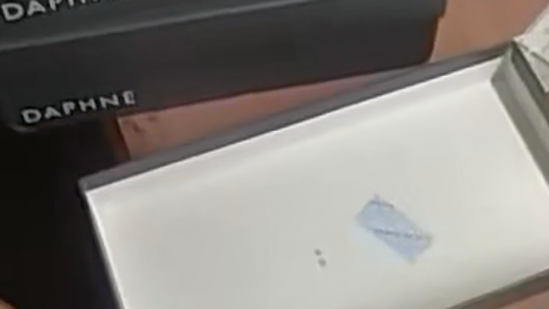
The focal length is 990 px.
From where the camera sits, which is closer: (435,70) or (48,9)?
(48,9)

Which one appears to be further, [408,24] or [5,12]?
[408,24]

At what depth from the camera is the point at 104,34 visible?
0.612 metres

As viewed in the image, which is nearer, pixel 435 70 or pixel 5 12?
pixel 5 12

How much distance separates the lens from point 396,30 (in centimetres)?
65.7

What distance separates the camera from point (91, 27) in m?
0.608

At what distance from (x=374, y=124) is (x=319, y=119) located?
4.1 cm

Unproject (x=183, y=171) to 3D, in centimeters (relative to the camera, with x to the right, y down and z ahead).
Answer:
(-5.9, 1.2, 64.9)

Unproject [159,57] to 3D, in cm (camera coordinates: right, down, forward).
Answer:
(-7.2, -6.1, 64.2)

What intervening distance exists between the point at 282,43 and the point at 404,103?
97 millimetres

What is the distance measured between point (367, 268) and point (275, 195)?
0.078 m

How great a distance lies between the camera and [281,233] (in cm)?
63.2

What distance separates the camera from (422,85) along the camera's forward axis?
676mm

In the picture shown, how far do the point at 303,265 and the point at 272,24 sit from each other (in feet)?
0.498

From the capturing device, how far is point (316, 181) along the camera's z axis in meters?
0.652

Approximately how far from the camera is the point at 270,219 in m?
0.637

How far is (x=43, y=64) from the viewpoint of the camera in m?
0.624

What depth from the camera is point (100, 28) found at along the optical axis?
0.609 metres

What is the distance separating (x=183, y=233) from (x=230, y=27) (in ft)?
0.434

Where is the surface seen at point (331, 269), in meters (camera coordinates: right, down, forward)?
(0.036, 0.073, 0.620)

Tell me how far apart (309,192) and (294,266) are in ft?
0.179
